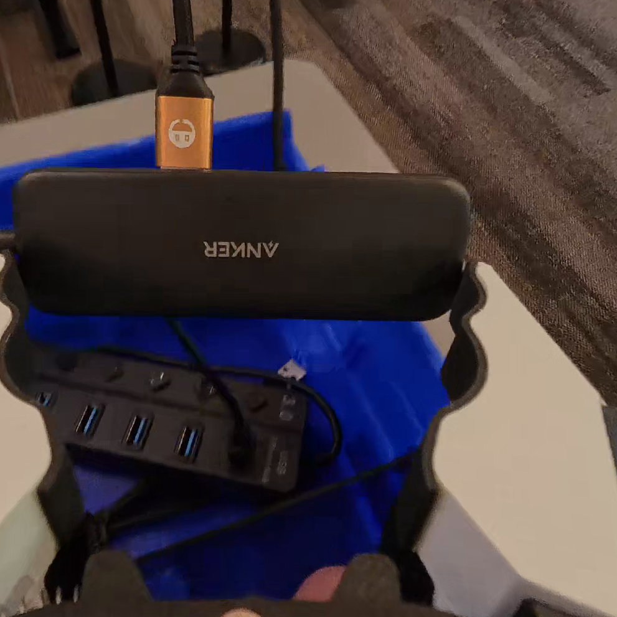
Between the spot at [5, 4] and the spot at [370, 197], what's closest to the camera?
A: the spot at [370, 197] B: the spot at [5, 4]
A: the spot at [370, 197]
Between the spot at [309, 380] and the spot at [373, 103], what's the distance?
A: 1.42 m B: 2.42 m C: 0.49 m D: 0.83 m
A: 1.42 m
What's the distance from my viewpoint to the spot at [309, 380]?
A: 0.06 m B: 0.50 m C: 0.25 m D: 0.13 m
C: 0.25 m
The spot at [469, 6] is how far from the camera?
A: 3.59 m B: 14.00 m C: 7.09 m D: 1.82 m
D: 1.82 m
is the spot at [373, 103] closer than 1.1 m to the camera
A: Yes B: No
B: No
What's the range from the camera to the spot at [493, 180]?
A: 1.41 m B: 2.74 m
A: 1.41 m
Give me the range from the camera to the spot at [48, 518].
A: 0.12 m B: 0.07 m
B: 0.07 m
